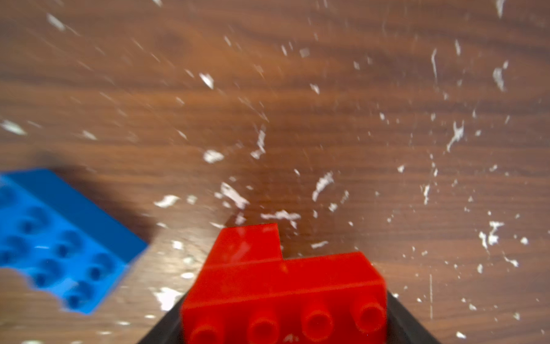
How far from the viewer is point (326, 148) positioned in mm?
119

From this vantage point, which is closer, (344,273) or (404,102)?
(344,273)

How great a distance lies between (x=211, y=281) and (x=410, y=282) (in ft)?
0.421

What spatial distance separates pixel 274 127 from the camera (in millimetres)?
116

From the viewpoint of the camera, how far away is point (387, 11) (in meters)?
0.112

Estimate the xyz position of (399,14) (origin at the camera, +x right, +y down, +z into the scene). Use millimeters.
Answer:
(68, -81, 112)

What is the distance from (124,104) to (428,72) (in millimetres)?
169

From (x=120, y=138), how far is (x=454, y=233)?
0.675 ft

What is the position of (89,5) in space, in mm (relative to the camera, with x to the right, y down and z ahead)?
(-93, -78, 107)

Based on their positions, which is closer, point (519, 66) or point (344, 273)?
point (344, 273)

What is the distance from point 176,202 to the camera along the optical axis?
11.9 centimetres

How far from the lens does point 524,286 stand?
134 millimetres

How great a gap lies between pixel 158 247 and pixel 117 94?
0.082 metres

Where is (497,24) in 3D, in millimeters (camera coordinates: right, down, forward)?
(127, -79, 114)

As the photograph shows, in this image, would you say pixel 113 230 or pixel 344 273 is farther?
pixel 113 230

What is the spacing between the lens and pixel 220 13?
109 millimetres

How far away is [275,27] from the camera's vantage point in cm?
11.1

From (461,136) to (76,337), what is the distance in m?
0.256

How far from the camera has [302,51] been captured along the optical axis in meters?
0.112

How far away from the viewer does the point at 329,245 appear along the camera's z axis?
4.92 inches

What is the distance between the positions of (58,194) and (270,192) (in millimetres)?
107
